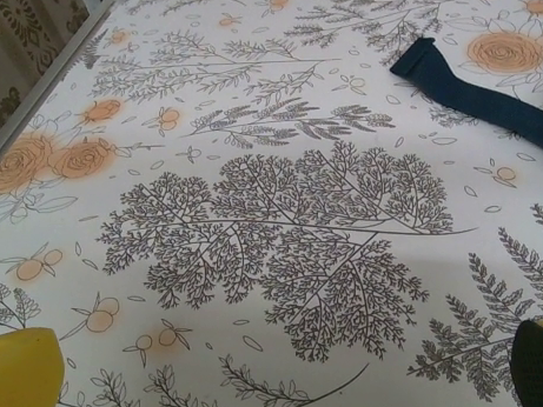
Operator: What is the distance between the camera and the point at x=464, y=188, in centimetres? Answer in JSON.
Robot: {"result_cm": 19.9}
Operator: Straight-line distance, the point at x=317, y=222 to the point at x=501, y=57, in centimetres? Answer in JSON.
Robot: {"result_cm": 15.1}
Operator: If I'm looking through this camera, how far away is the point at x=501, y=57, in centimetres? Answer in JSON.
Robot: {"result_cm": 25.0}
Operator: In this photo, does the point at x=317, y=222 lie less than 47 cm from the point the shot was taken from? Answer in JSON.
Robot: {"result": true}
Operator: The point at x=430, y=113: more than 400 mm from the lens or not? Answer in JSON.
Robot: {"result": false}
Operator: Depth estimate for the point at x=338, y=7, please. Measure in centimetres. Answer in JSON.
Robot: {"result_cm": 30.6}
